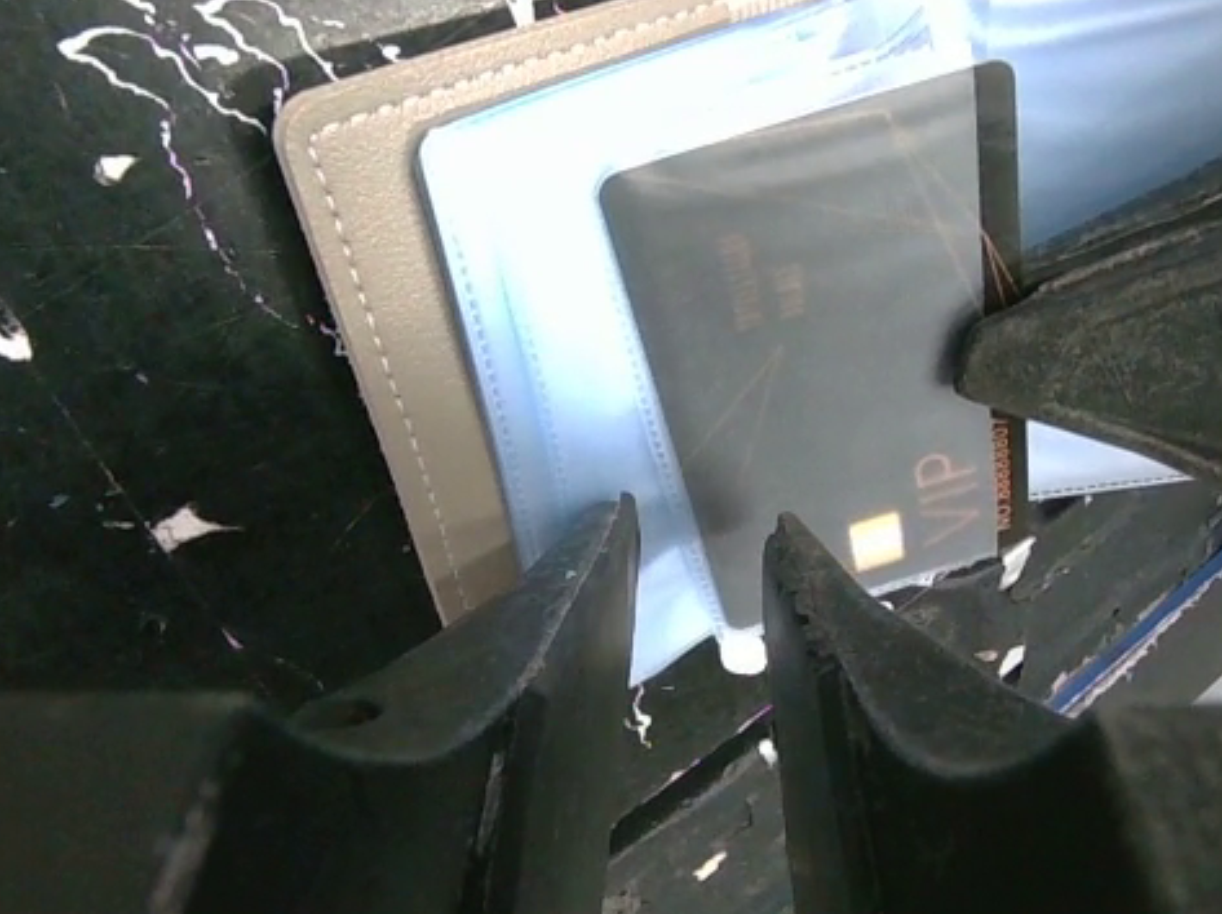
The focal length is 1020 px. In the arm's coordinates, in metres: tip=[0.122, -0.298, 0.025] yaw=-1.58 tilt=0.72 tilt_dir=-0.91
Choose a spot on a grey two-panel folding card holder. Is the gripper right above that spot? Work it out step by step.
Grey two-panel folding card holder: at (368, 267)
Where the gripper would land: (688, 526)
Offset right in the picture ≈ -0.038 m
Offset up in the picture ≈ 0.046 m
Picture right, in the arm's axes = (cos(yaw), sin(yaw)) = (cos(-1.58), sin(-1.58)) = (-0.009, -1.000)
Picture up, in the arm's axes = (-sin(yaw), cos(yaw)) = (1.000, -0.009)
Move = offset right · picture right + offset up · picture up = -0.038 · (-0.009, -1.000) + 0.046 · (1.000, -0.009) = (0.046, 0.038) m
Target = tip + move = (0.122, -0.298) + (0.046, 0.038) = (0.168, -0.260) m
Length of the move = √(0.046² + 0.038²) = 0.060 m
Lined up (within 0.02 m)? 0.060 ≥ 0.02, so no
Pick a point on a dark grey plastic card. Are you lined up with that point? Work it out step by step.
Dark grey plastic card: at (802, 344)
Where the gripper would land: (688, 526)
Offset right in the picture ≈ 0.015 m
Offset up in the picture ≈ 0.029 m
Picture right, in the arm's axes = (cos(yaw), sin(yaw)) = (cos(-1.58), sin(-1.58)) = (-0.009, -1.000)
Picture up, in the arm's axes = (-sin(yaw), cos(yaw)) = (1.000, -0.009)
Move = offset right · picture right + offset up · picture up = 0.015 · (-0.009, -1.000) + 0.029 · (1.000, -0.009) = (0.029, -0.015) m
Target = tip + move = (0.122, -0.298) + (0.029, -0.015) = (0.151, -0.313) m
Length of the move = √(0.029² + (-0.015)²) = 0.033 m
Lined up (within 0.02 m)? 0.033 ≥ 0.02, so no
